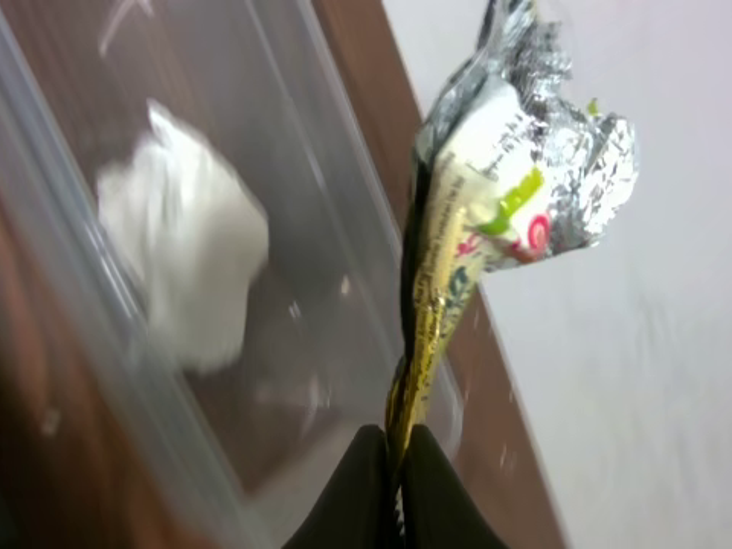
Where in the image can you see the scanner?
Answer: This photo doesn't show any scanner.
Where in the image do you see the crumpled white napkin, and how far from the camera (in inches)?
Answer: [185, 235], 9.9 inches
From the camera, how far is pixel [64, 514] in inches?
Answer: 8.7 inches
